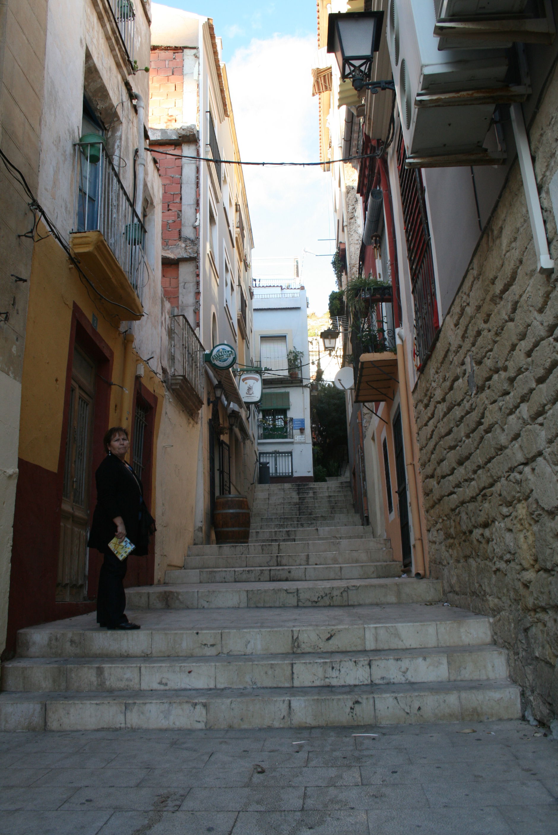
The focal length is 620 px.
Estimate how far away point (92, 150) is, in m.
6.031
